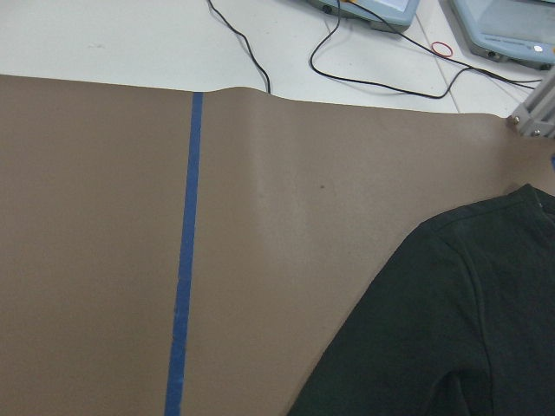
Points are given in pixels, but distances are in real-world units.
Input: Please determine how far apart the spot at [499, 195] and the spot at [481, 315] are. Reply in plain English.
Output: 15 cm
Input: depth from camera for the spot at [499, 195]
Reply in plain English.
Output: Approximately 42 cm.
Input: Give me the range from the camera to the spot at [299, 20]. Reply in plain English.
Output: The camera is 71 cm from the spot at [299, 20].
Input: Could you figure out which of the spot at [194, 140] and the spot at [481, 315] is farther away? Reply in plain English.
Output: The spot at [194, 140] sits farther back.
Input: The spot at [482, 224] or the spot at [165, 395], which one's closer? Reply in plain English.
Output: That would be the spot at [165, 395].
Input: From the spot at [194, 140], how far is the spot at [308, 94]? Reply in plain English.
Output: Somewhere around 28 cm.
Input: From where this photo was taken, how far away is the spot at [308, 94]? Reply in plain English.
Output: Looks like 61 cm.
